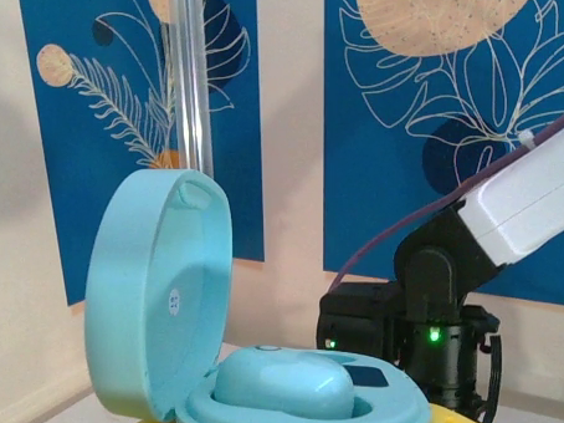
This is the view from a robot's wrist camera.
**Question:** If this image were displayed normally, would the round lid show up on the left or right half?
**Answer:** Left.

**Question:** Suppose a fan blew on the round lid from the side that faces away from the centre of the picture. Which way would it get pushed, right or left?
**Answer:** Right.

